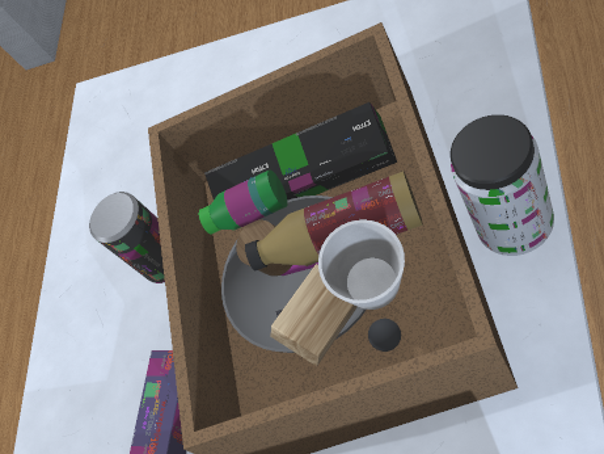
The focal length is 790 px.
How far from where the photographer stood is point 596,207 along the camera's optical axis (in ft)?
5.179

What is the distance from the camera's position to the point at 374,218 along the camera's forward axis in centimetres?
76.9

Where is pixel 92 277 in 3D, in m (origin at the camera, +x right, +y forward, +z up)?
(-0.276, 1.028, -0.066)

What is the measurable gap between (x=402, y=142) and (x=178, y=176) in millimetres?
270

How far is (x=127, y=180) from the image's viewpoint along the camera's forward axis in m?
1.087

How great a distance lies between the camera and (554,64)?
177.6 centimetres

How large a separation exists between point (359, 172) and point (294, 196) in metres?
0.080

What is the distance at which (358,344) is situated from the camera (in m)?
0.833

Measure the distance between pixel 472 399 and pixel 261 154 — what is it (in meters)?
0.356

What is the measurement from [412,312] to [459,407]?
11.3 cm

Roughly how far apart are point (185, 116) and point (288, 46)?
0.232 metres

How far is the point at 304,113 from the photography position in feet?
3.133

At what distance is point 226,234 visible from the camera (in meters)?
0.972

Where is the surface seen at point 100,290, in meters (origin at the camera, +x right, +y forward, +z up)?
(-0.262, 1.012, -0.082)

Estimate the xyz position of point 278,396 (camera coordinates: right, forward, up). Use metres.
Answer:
(-0.025, 0.840, -0.183)

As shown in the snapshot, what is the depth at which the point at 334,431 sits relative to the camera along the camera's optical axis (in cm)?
75.6

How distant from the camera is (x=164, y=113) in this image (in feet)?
3.680

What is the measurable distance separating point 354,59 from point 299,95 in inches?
3.04
